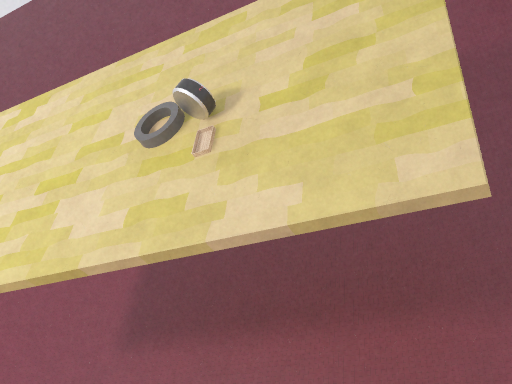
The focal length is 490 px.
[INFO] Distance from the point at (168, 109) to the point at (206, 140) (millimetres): 165
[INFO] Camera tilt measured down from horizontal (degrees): 40
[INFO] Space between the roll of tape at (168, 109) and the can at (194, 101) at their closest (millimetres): 14
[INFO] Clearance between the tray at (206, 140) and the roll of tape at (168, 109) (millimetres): 69
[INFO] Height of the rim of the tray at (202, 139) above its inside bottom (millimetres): 8
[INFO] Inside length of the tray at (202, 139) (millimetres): 62
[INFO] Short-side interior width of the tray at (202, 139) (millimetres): 35
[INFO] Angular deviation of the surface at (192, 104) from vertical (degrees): 0
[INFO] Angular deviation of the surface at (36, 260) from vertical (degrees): 90
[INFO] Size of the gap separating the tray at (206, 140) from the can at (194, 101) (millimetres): 27
